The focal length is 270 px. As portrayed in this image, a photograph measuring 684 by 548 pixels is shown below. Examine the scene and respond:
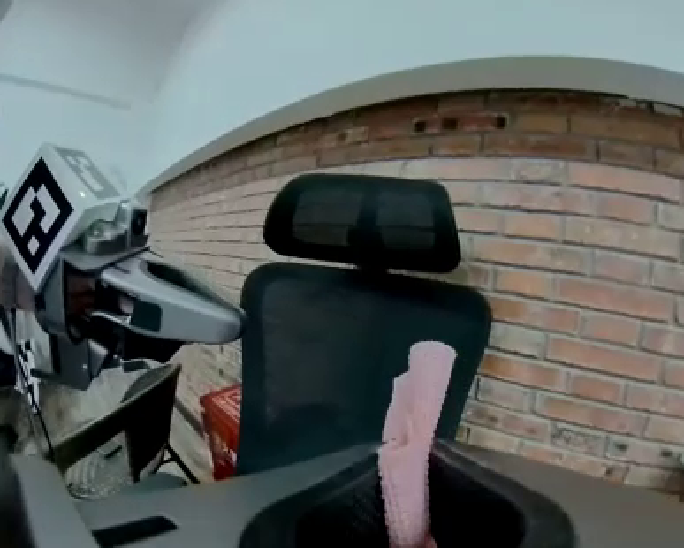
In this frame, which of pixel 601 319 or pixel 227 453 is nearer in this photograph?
pixel 601 319

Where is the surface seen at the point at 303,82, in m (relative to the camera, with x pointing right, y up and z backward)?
(-0.136, 0.550, -0.710)

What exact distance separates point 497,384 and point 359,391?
0.995 feet

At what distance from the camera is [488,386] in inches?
19.05

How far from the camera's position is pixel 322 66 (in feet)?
2.177

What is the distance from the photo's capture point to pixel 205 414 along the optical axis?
915mm

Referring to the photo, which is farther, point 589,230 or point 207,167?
point 207,167

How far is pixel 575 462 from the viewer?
332 mm

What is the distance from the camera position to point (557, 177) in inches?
16.70

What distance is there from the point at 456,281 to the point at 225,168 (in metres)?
1.269

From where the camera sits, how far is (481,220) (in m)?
0.528

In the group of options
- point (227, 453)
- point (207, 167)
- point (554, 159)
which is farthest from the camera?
point (207, 167)

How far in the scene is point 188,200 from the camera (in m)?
1.646

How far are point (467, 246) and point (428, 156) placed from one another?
258 mm

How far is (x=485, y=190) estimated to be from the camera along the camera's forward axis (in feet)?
1.727

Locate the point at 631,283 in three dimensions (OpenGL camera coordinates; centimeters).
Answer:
(54.0, -0.3, -31.3)

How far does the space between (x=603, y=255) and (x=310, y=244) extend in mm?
594

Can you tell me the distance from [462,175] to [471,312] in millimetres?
322

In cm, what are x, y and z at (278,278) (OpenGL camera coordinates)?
(-14.8, -0.9, -63.4)

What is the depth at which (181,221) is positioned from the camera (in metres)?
1.702

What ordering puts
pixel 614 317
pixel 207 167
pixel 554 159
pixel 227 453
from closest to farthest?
pixel 614 317
pixel 554 159
pixel 227 453
pixel 207 167

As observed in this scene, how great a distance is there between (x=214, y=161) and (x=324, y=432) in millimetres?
1465

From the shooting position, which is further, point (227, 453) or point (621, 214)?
point (227, 453)
